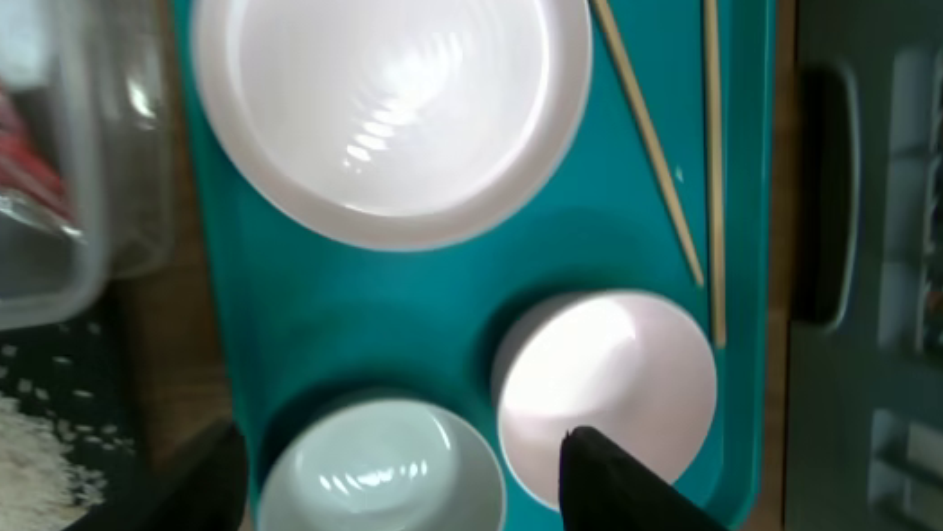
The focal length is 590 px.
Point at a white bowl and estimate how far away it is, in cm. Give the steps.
Location: (603, 366)
Edges: (500, 415), (716, 367)
Size in the image = √((716 − 500)² + (415 − 367)²) = 221 px
Actual size ≈ 12.3 cm
Distance from the camera = focal length × actual size ÷ size in the image = 590 × 12.3 ÷ 221 = 32.8 cm
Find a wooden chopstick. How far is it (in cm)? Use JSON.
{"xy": [659, 152], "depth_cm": 32.0}
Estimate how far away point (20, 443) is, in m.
0.28
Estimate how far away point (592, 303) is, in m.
0.33
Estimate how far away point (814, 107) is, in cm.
33.7
